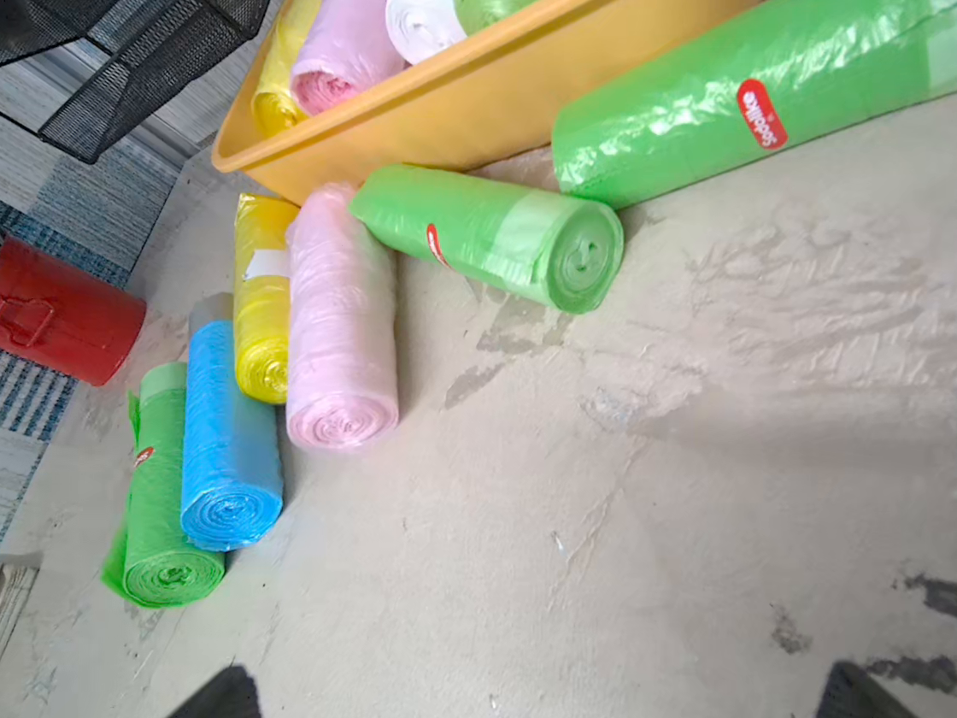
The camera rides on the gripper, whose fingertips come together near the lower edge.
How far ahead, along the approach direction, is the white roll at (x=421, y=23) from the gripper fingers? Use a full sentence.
To be level with the white roll at (x=421, y=23), the gripper must still advance 23.8 centimeters.
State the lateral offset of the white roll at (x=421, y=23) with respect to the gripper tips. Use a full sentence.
For the fingers to line up with the white roll at (x=421, y=23), the hand should shift 5.3 centimeters left.
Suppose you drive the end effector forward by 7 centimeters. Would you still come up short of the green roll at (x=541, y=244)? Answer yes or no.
Yes
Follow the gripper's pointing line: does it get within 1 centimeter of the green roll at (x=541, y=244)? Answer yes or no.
No
